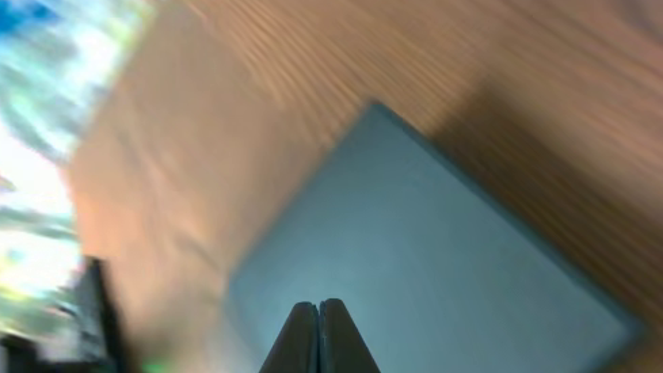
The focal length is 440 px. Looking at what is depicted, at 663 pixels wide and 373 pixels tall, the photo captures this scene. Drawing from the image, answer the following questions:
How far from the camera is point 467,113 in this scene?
0.356 meters

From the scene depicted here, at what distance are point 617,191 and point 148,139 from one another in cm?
62.5

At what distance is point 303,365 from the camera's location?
69 millimetres

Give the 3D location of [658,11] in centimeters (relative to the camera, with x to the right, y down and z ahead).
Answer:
(21.2, -11.4, 29.0)

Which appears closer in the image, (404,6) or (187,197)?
(404,6)

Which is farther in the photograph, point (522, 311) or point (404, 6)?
point (404, 6)

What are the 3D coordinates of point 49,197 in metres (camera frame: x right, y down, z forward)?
(-0.769, 0.029, 1.159)

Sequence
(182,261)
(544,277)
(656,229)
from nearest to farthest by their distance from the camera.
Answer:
(544,277)
(656,229)
(182,261)

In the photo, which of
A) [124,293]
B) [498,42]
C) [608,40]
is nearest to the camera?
[608,40]

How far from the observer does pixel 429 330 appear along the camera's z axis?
0.246m

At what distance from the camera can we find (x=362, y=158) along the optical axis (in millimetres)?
304

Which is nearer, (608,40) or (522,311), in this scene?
(522,311)

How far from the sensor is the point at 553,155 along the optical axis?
30.8 cm

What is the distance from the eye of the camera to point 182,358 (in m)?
0.499

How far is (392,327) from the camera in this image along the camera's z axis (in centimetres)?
25.9

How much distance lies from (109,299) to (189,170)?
23.7cm

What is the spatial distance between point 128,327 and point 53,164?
2.466 ft

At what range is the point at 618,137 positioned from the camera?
0.287 metres

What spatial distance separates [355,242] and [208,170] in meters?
0.326

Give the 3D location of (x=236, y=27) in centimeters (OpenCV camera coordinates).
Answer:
(-13.4, -22.3, 60.4)

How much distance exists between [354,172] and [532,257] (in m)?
0.125

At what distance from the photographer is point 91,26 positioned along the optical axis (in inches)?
40.31
